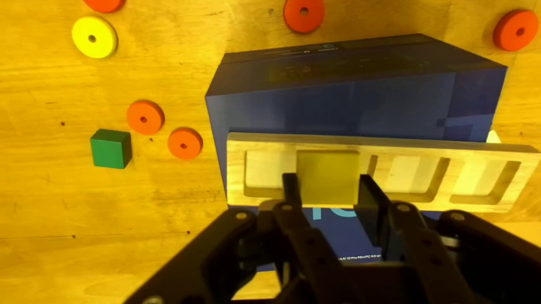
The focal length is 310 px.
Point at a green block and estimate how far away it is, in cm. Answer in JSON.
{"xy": [110, 142], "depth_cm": 31.9}
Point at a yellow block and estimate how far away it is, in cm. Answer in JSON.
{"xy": [327, 168], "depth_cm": 15.9}
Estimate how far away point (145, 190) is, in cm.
37.9
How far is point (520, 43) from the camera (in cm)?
29.6
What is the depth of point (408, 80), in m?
0.196
